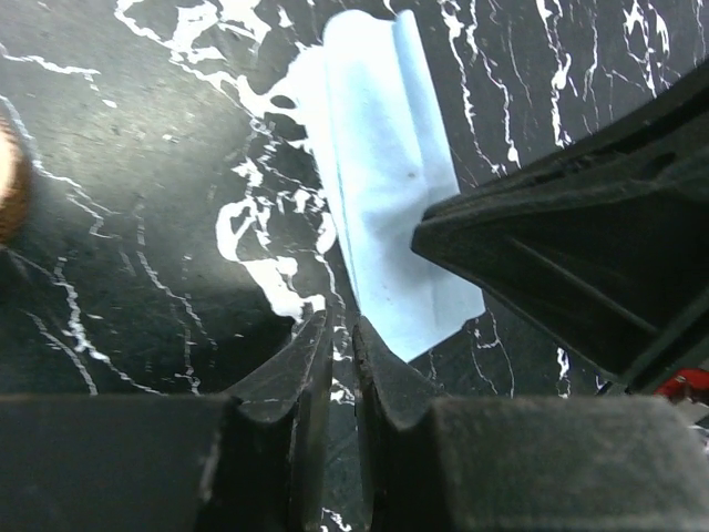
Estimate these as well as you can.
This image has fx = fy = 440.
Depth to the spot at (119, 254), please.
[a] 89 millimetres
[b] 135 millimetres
[b]
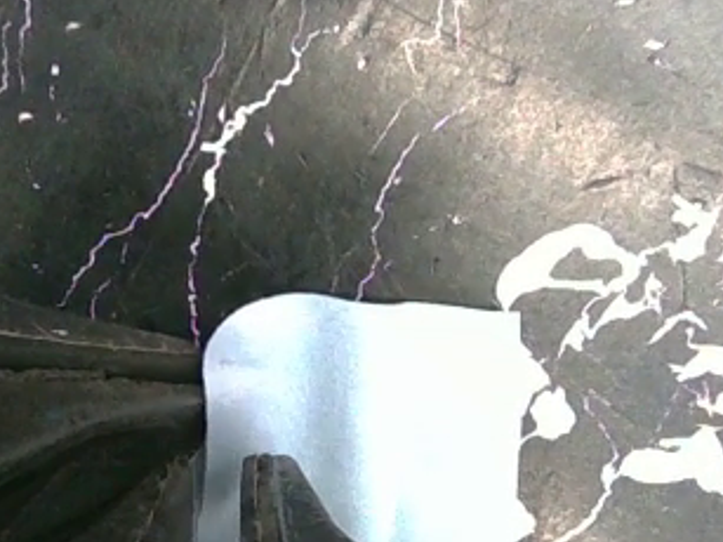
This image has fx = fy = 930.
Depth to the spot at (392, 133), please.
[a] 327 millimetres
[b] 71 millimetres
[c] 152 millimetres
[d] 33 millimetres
[c]
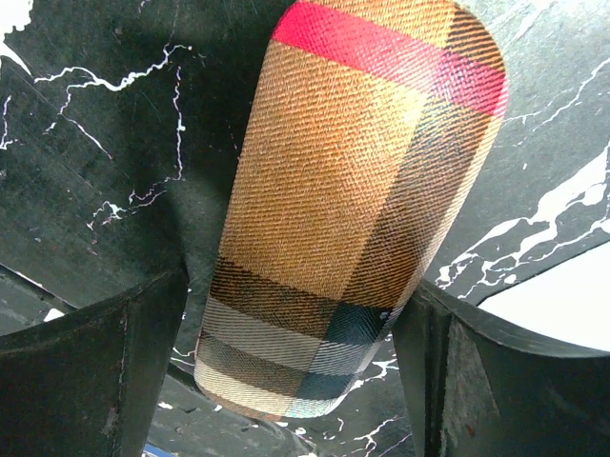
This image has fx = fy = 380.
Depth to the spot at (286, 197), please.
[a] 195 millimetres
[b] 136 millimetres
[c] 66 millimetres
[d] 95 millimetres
[d]
